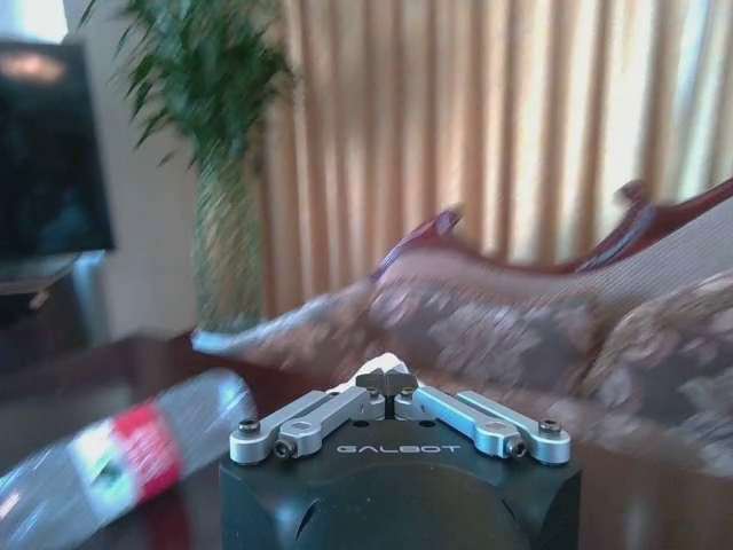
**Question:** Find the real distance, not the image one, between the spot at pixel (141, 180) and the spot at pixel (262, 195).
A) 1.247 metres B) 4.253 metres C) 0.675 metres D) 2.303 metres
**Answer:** C) 0.675 metres

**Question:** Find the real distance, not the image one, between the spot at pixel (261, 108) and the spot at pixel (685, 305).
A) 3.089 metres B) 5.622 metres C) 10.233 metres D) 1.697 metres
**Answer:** D) 1.697 metres

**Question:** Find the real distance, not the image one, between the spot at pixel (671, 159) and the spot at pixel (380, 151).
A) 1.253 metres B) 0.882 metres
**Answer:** A) 1.253 metres

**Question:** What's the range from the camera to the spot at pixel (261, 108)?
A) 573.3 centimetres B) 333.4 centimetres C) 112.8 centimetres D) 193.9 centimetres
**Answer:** D) 193.9 centimetres

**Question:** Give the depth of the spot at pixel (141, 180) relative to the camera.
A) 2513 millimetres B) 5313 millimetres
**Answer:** A) 2513 millimetres

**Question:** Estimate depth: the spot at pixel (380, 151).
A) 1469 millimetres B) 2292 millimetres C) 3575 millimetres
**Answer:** B) 2292 millimetres

